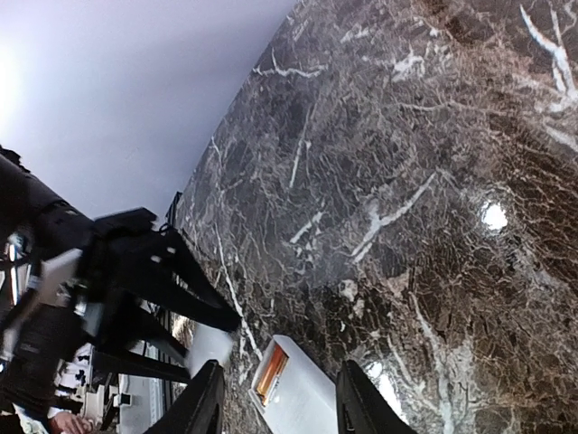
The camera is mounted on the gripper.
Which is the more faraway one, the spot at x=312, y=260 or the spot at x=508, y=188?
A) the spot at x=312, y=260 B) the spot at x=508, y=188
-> A
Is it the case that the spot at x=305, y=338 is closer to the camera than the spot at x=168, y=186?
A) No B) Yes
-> B
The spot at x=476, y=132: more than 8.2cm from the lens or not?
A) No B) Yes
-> B
